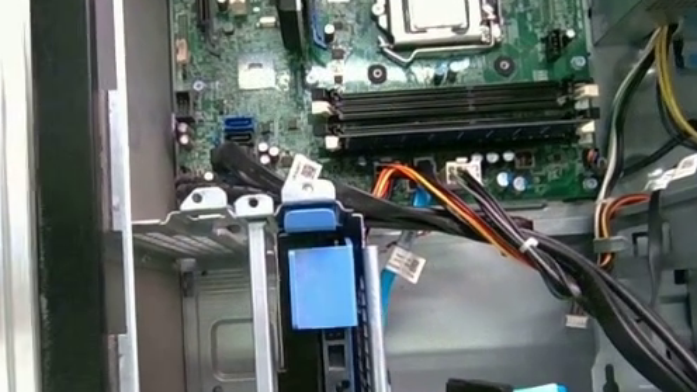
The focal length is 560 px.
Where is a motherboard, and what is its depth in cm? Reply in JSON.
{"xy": [357, 47], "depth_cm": 32.6}
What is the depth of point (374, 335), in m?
0.188
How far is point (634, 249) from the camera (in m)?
0.278
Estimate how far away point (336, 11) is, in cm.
32.8
